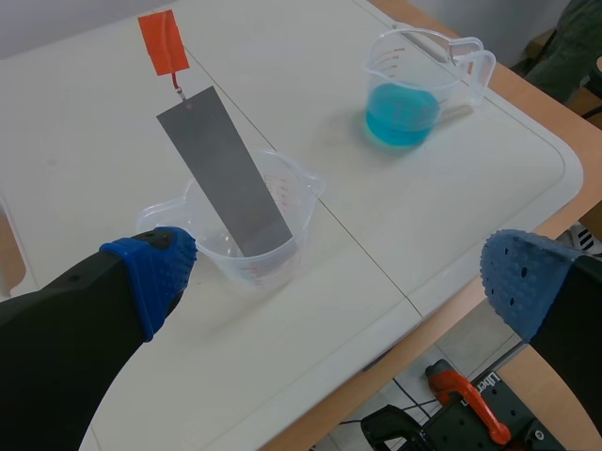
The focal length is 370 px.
Query: Work out how far the blue solution is from the camera's viewpoint. (in cm) Number only.
Result: 36.5
Query: What width must the gripper clear to close on the blue solution? (in cm) Number only.
Result: 7.2
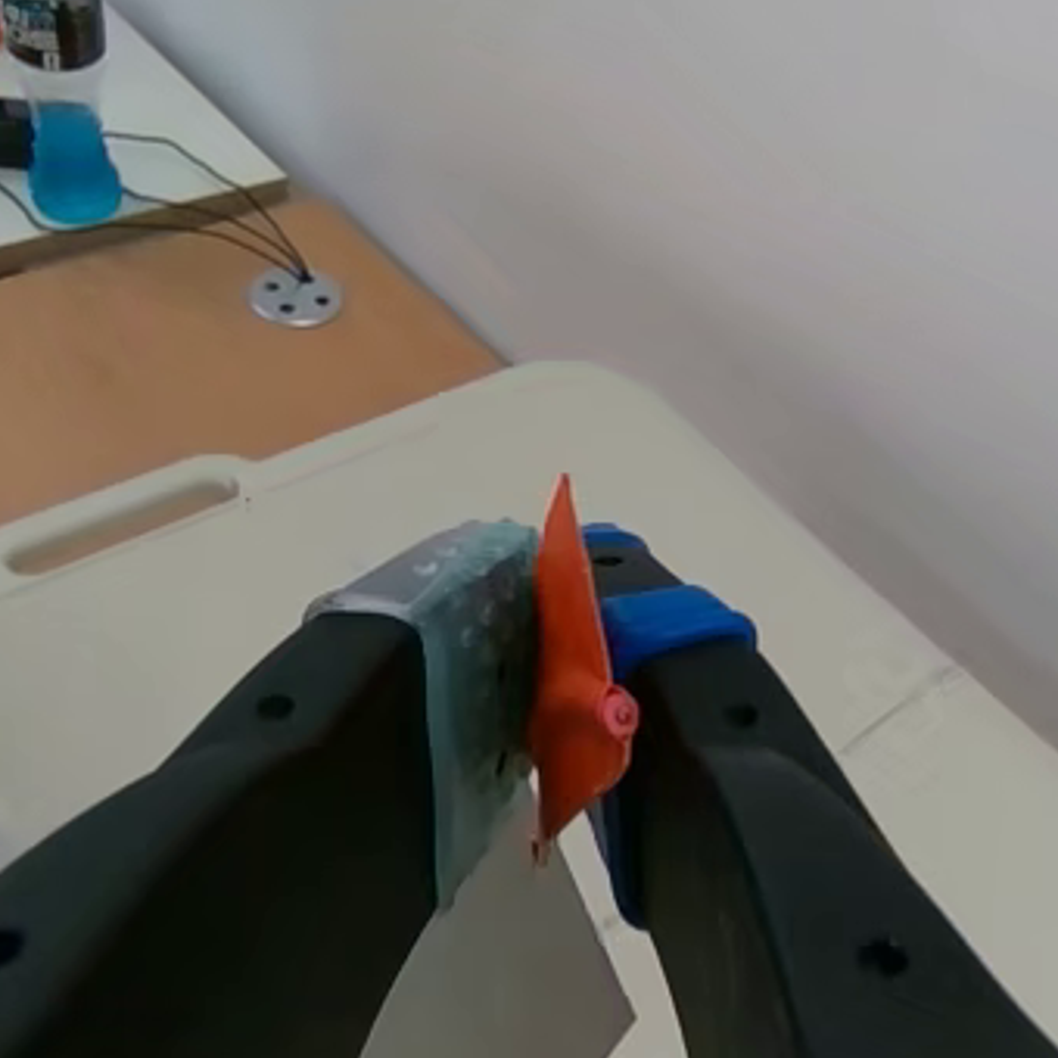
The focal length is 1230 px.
Query: Work out how far the bottle is from the camera's viewpoint. (in cm) Number only.
Result: 85.5
Query: What width must the gripper clear to close on the blue liquid? (in cm) Number only.
Result: 5.8
